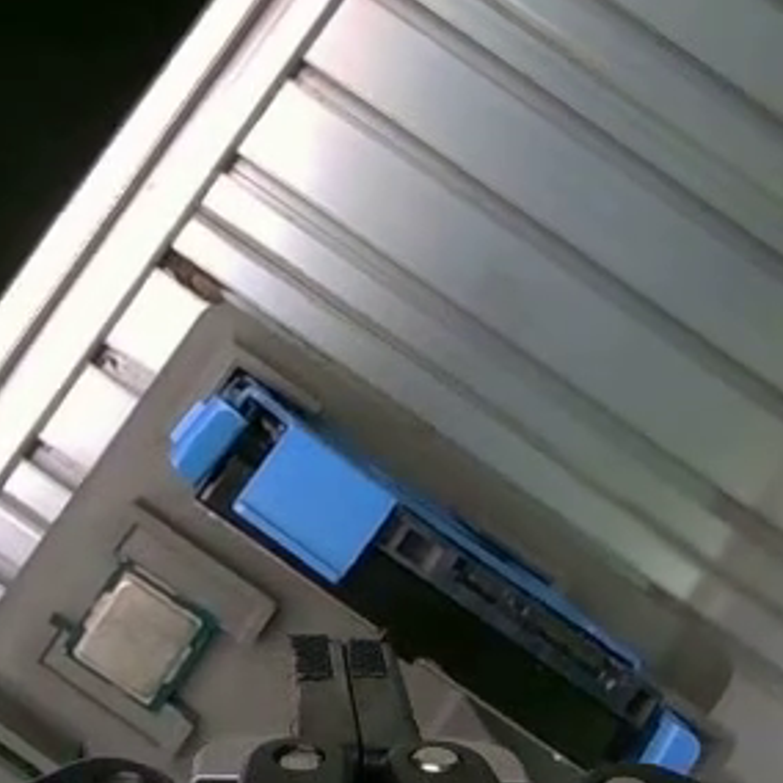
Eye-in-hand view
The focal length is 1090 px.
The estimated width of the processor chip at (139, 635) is 0.036 m.
